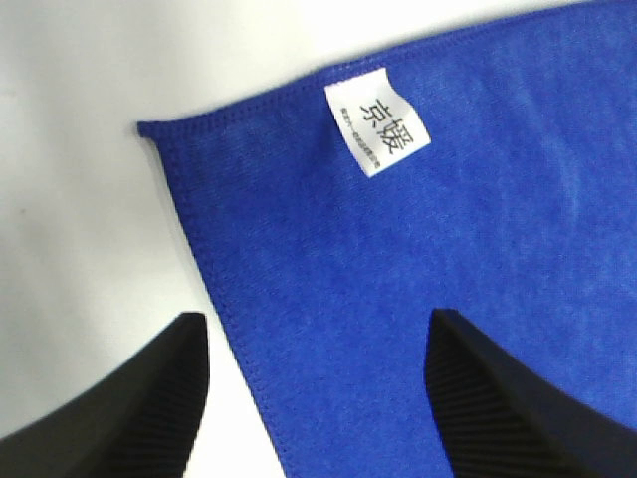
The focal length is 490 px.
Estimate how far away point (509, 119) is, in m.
0.206
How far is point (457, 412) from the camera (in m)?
0.101
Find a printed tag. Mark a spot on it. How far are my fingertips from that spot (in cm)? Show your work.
Where the fingertips would meet: at (316, 346), depth: about 12.1 cm
Printed tag: at (378, 124), depth: about 17.0 cm
Forward = object depth - fingertip depth = 17.0 - 12.1 = 4.9 cm
Right of the fingertips: about 2.2 cm
Down from the fingertips: about -6.4 cm
Total distance = sqrt(forward^2 + right^2 + down^2) = sqrt(4.9^2 + 2.2^2 + (-6.4)^2) = 8.4 cm
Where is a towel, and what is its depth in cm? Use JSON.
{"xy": [428, 259], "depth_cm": 20.4}
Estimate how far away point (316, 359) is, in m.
0.190
